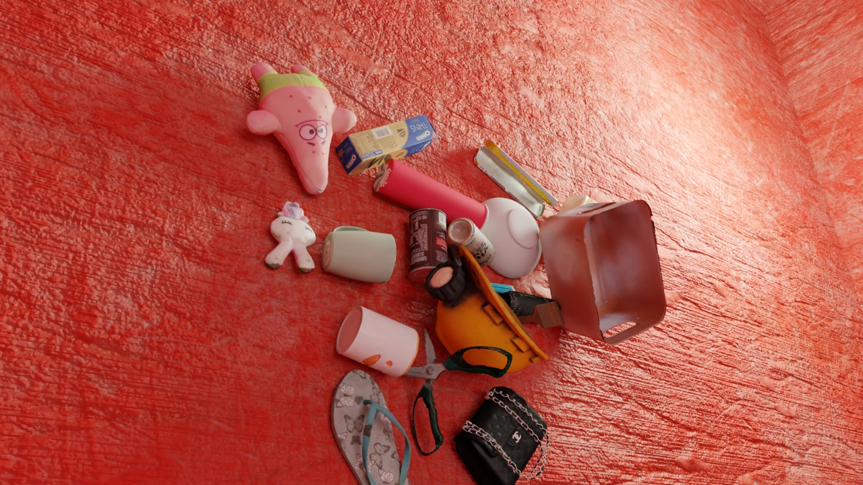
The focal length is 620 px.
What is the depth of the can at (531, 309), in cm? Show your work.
Opposite edges: (498, 294), (559, 307)
True size across the view ≈ 12.3 cm
Apparent size = √((559 - 498)² + (307 - 294)²) = 62 px
Distance = focal length × true size / apparent size = 620 × 12.3 / 62 = 123.0 cm
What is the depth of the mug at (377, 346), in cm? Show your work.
Opposite edges: (340, 326), (415, 358)
True size across the view ≈ 12.7 cm
Apparent size = √((415 - 340)² + (358 - 326)²) = 82 px
Distance = focal length × true size / apparent size = 620 × 12.7 / 82 = 96.0 cm
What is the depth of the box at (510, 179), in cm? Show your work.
Opposite edges: (479, 148), (544, 208)
True size across the view ≈ 19.6 cm
Apparent size = √((544 - 479)² + (208 - 148)²) = 88 px
Distance = focal length × true size / apparent size = 620 × 19.6 / 88 = 138.1 cm
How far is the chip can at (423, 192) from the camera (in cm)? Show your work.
Opposite edges: (377, 171), (483, 224)
True size across the view ≈ 22.3 cm
Apparent size = √((483 - 377)² + (224 - 171)²) = 119 px
Distance = focal length × true size / apparent size = 620 × 22.3 / 119 = 116.2 cm
